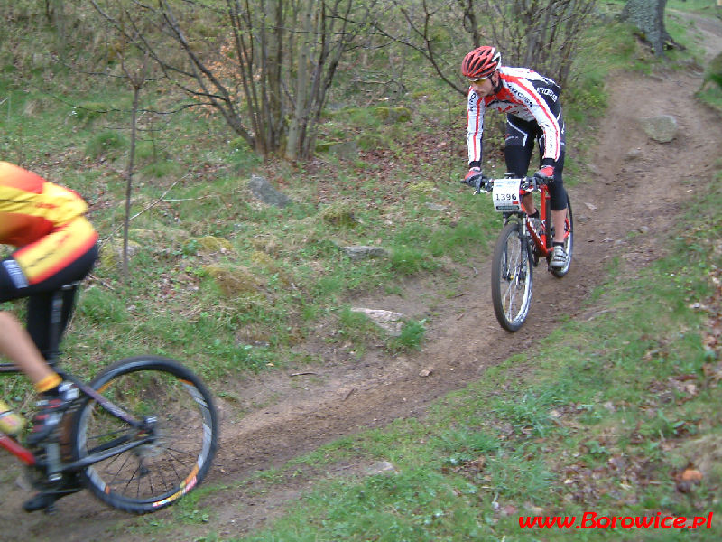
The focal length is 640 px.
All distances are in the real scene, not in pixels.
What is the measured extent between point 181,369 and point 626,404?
2706 millimetres

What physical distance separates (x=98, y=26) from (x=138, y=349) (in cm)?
1072

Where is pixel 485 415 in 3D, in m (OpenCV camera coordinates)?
(0.82, 0.96, 4.25)

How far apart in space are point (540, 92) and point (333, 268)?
262cm

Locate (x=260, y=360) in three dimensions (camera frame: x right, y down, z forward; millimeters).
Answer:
(-824, 736, 5266)

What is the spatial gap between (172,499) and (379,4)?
7.76 meters

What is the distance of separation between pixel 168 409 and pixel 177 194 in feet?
15.0

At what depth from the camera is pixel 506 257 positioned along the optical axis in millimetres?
5410

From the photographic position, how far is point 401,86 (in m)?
12.1

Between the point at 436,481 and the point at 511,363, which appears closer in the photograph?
the point at 436,481

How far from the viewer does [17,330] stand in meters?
3.04

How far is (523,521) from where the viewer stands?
3.24m

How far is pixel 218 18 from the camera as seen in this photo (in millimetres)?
11438

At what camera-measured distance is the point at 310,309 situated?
5930 millimetres

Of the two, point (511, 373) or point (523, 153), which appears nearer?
point (511, 373)

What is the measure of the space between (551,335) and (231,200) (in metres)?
4.44

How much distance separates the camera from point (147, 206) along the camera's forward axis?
773cm

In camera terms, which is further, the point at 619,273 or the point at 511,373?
the point at 619,273

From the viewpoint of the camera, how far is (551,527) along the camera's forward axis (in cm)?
318

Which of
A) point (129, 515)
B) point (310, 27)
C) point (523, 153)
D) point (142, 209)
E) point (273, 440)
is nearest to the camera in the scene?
point (129, 515)

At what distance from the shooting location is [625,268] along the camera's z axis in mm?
6461

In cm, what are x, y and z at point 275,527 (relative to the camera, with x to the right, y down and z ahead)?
(-44, 133, 332)

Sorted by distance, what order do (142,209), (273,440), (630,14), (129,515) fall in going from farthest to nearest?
(630,14)
(142,209)
(273,440)
(129,515)
